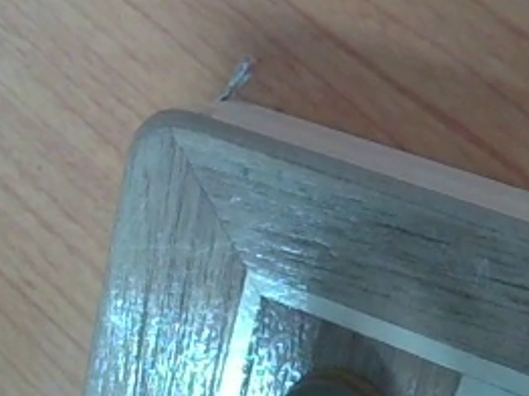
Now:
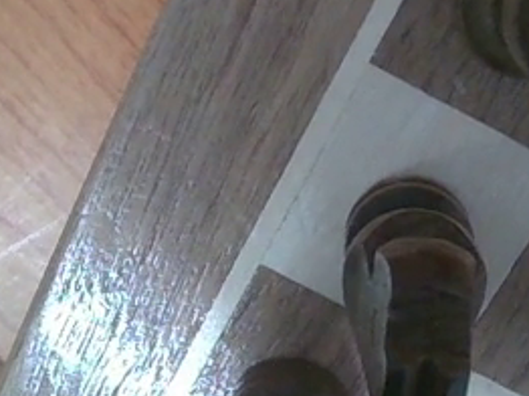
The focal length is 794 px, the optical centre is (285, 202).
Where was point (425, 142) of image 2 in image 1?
out of view
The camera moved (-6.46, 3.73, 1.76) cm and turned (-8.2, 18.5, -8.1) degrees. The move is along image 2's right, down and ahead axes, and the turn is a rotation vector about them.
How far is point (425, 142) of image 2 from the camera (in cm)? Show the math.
Same point in image 1: out of view, so can't triangulate
Depth by eye ≈ 10.1 cm
